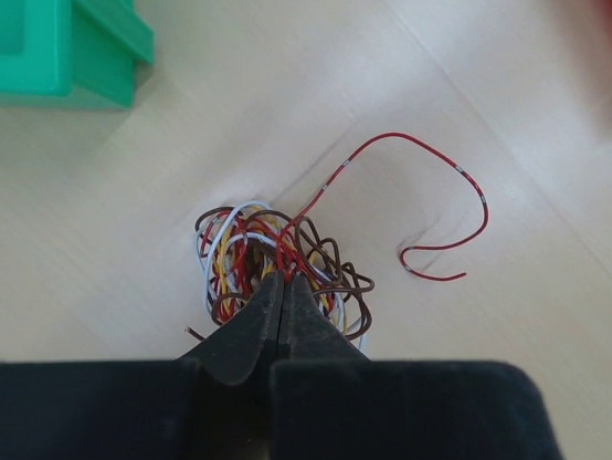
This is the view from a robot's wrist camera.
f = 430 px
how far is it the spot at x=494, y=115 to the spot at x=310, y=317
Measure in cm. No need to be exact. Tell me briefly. They're about 15 cm apart.
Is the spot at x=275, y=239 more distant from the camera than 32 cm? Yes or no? no
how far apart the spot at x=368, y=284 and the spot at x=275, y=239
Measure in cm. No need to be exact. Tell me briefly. About 5 cm, straight-line.
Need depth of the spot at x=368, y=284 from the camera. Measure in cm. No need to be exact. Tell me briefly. 20 cm or so.
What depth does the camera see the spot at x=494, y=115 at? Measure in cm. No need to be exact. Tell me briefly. Around 20 cm.
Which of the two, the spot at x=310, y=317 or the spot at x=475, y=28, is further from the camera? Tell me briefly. The spot at x=475, y=28 is deeper.
